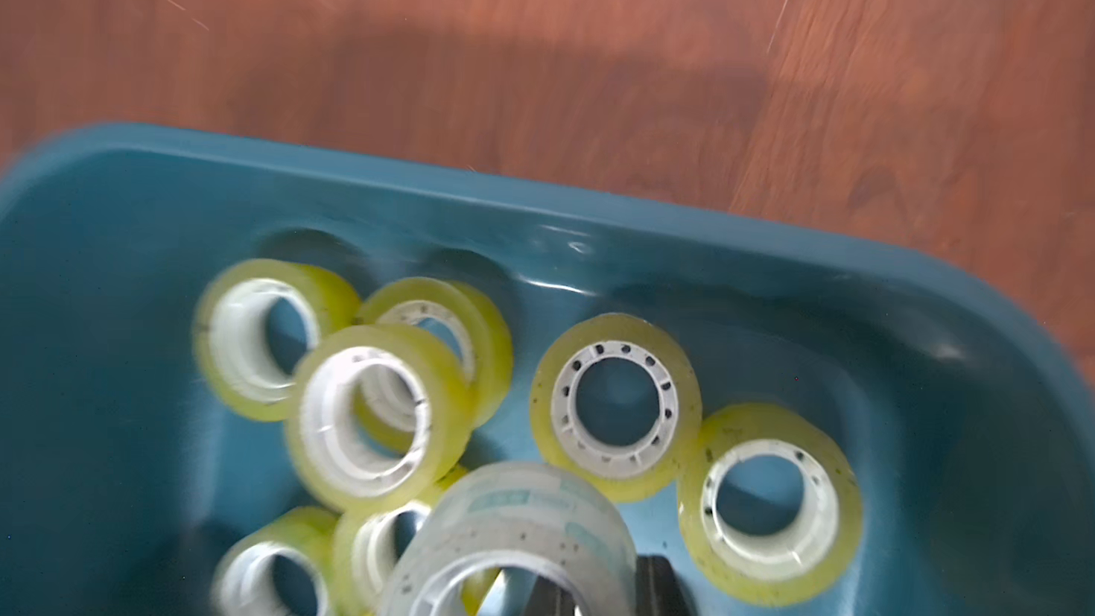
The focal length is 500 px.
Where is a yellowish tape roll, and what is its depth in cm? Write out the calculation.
Location: (356, 479)
Edge pixels: (289, 451), (463, 379)
Size in the image = √((463 - 289)² + (451 - 379)²) = 188 px
True size ≈ 4.9 cm
Distance from the camera = focal length · true size / size in the image = 500 · 4.9 / 188 = 13.0 cm
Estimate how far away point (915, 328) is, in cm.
11.1
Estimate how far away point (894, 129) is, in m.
0.149
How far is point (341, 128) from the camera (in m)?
0.169
